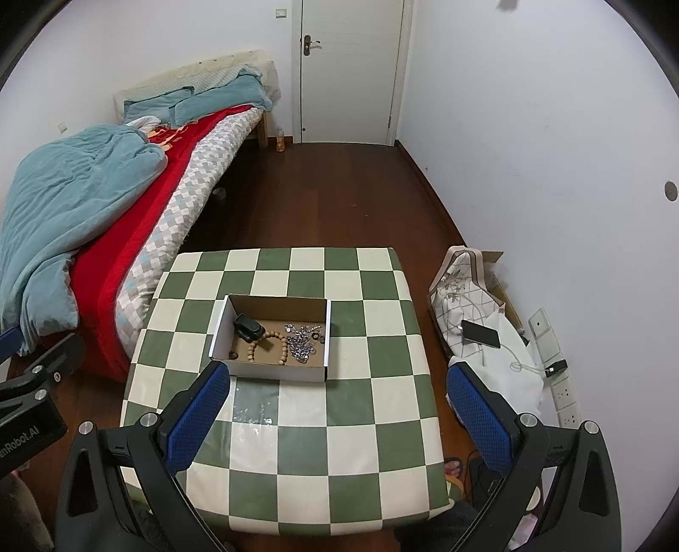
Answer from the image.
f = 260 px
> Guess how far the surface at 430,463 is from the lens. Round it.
approximately 33 centimetres
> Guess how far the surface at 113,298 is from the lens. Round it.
approximately 44 centimetres
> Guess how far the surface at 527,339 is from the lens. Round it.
approximately 76 centimetres
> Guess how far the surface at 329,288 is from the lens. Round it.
approximately 54 centimetres
